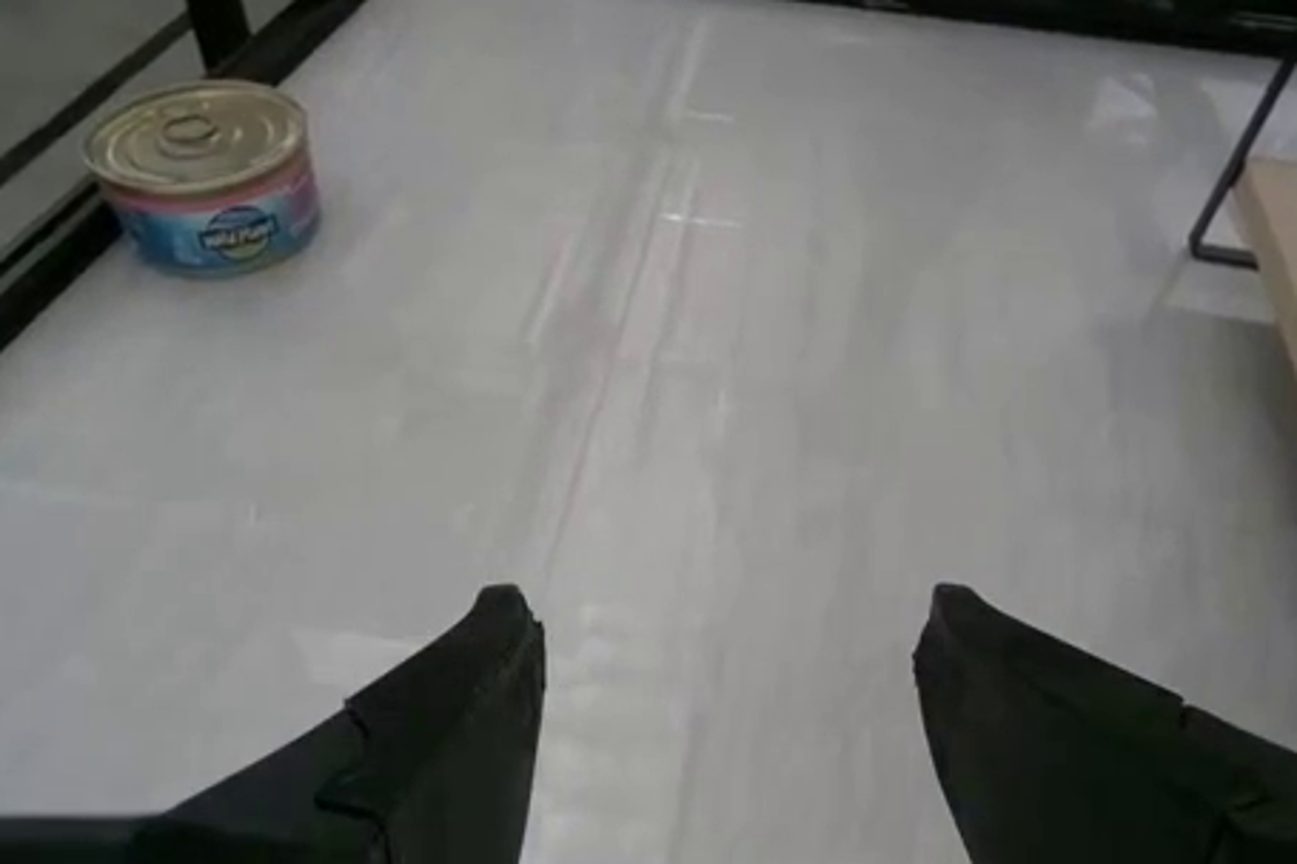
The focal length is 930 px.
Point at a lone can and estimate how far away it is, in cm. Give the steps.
Location: (209, 178)
Edge pixels: (105, 195), (307, 164)
Span in the image = √((307 − 105)² + (195 − 164)²) = 204 px
Real span ≈ 7.7 cm
Depth = focal length × real span / span in the image = 930 × 7.7 / 204 = 35.1 cm
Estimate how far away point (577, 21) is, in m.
0.562
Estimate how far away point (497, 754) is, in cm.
8.2
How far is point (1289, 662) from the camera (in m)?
0.279
